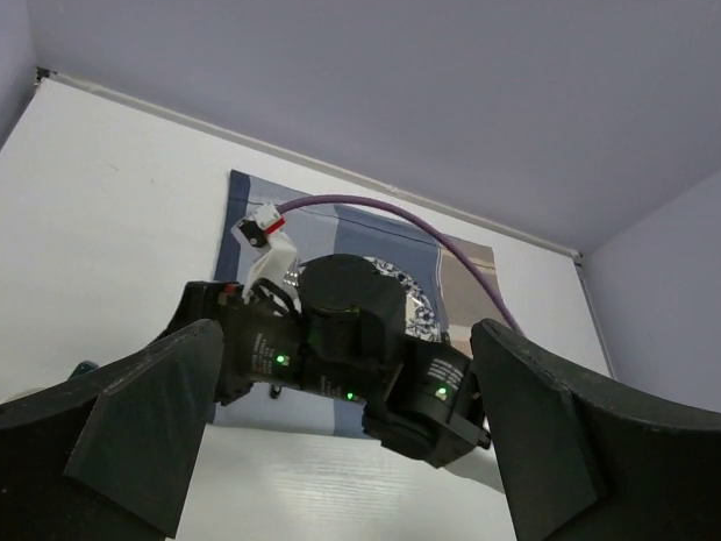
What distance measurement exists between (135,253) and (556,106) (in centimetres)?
70.1

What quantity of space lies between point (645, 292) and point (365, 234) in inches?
24.93

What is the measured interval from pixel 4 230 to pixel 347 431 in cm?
48.5

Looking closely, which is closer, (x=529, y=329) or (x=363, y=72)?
(x=363, y=72)

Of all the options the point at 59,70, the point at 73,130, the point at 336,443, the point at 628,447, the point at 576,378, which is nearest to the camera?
the point at 628,447

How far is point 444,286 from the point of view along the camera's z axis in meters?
0.820

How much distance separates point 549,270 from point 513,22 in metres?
0.540

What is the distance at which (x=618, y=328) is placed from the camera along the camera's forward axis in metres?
0.995

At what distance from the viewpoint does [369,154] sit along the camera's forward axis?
2.801 feet

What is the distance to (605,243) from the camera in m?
1.082

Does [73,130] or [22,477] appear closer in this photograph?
[22,477]

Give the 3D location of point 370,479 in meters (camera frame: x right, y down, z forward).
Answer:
(0.013, 0.271, 0.582)

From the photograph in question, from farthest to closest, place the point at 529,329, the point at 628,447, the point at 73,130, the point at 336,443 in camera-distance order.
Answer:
the point at 529,329 → the point at 73,130 → the point at 336,443 → the point at 628,447

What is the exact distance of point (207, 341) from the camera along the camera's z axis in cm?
13.8

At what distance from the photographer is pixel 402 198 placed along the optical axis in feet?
2.990

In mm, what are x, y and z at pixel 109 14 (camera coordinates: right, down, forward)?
(-351, -358, 639)

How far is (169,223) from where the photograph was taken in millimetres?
642

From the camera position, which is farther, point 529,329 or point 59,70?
point 529,329

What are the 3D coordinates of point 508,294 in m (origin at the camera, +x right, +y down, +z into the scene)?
(0.294, 0.048, 0.897)

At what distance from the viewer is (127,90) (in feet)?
2.419

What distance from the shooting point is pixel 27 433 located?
6.5cm

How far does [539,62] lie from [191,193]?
571mm
